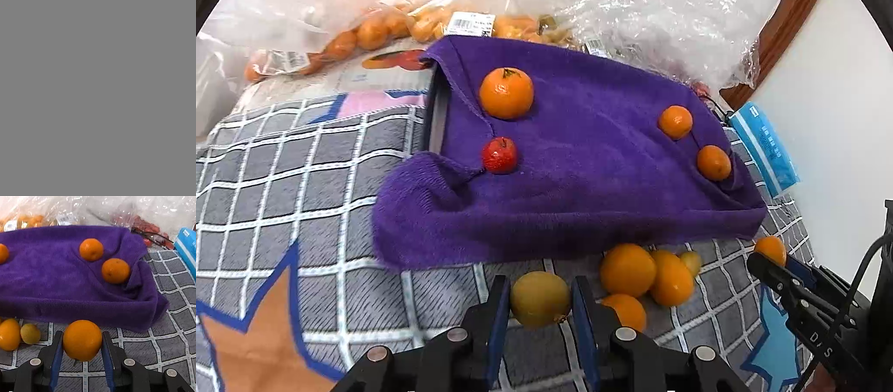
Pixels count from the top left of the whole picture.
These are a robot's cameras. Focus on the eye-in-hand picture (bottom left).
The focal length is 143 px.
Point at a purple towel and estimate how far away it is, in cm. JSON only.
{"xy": [45, 280], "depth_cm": 21.5}
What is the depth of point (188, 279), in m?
0.203
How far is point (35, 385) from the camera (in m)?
0.064
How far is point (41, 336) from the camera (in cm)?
16.6
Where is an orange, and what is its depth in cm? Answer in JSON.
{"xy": [82, 340], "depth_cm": 9.8}
